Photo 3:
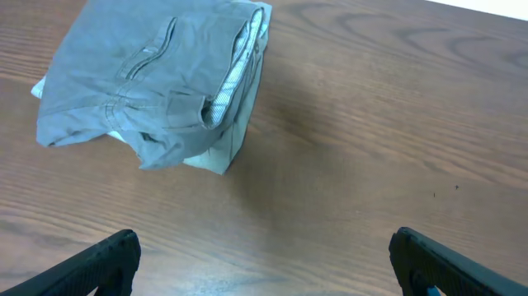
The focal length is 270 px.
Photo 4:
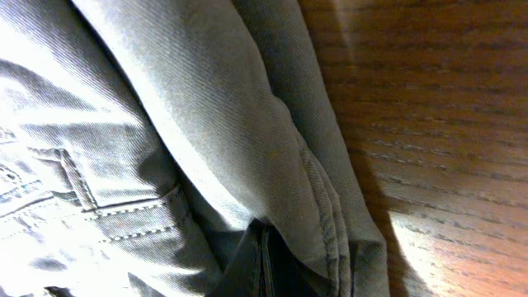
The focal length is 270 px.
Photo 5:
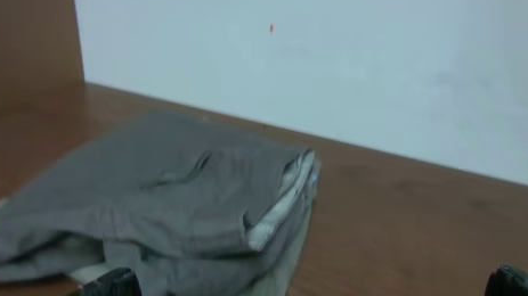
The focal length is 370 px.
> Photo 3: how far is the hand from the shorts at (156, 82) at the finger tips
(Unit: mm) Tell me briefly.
The gap is 284 mm.
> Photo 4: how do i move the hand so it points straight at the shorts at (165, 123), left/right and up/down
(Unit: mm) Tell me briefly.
Roughly 30 mm to the left and 43 mm up.
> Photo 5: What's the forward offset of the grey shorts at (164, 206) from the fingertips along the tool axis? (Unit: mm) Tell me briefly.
Estimated 176 mm.
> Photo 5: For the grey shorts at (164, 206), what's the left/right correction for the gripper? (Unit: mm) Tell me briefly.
Looks like 120 mm to the left.
